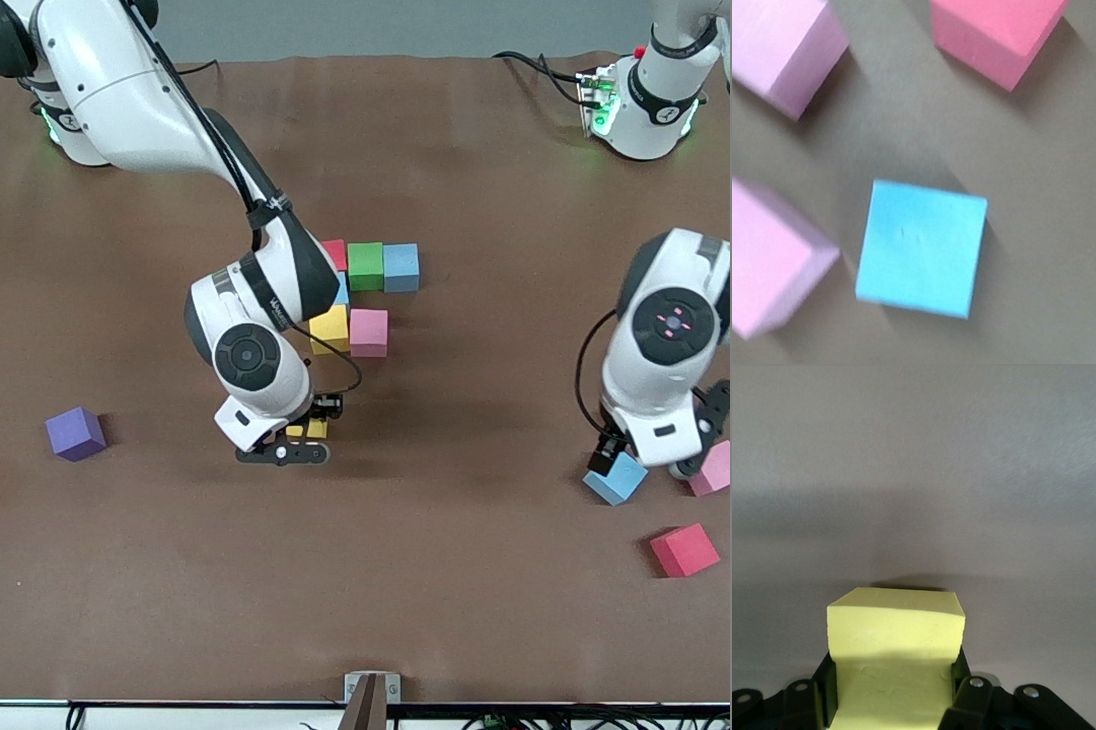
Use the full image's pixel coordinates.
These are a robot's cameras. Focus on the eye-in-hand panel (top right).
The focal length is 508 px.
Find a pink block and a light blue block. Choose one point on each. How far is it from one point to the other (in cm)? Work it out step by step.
Pink block: at (749, 254), depth ~ 27.0 cm
Light blue block: at (921, 249), depth ~ 26.1 cm
Offset in the image plane ~ 9.2 cm
Depth offset = 27.0 - 26.1 = 0.9 cm
Distance = sqrt(offset in the image plane**2 + depth offset**2) = sqrt(9.2**2 + 0.9**2) = 9.2 cm
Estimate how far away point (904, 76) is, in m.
0.32
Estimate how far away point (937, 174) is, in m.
0.32
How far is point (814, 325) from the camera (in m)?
0.33
